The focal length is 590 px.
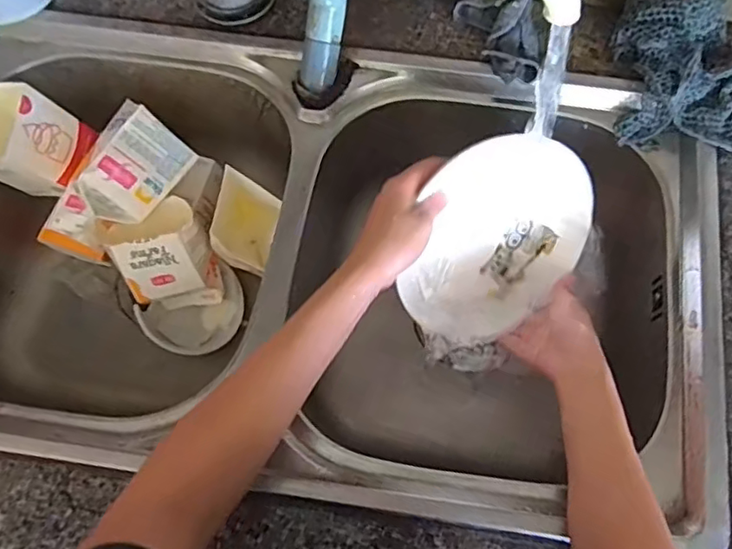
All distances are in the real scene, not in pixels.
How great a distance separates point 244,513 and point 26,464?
0.563 feet

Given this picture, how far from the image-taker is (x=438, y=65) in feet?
1.887

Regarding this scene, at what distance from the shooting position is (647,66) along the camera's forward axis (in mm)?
535

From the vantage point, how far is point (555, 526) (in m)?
0.424

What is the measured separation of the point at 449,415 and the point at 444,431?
19mm

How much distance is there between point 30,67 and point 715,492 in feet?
2.394

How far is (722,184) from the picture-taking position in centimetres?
50.8

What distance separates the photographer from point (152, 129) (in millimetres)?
595

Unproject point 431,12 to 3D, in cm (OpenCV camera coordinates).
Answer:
(6.8, -26.4, 59.7)

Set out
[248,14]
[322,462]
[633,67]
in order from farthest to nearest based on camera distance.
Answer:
[248,14]
[633,67]
[322,462]

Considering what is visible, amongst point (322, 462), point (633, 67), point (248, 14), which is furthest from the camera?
point (248, 14)

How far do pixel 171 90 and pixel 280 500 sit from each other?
431mm

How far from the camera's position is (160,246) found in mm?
579

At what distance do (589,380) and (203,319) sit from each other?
1.344ft

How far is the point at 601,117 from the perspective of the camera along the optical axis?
55.2 cm

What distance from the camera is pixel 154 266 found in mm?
595

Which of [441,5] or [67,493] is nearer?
[67,493]

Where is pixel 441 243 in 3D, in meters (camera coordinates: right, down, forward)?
(0.068, -0.027, 0.522)

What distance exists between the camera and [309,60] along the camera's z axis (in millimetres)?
548

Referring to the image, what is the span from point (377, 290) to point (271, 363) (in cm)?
9.6

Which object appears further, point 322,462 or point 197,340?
point 197,340

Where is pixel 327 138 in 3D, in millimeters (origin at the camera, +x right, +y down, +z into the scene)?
(-35, -129, 571)
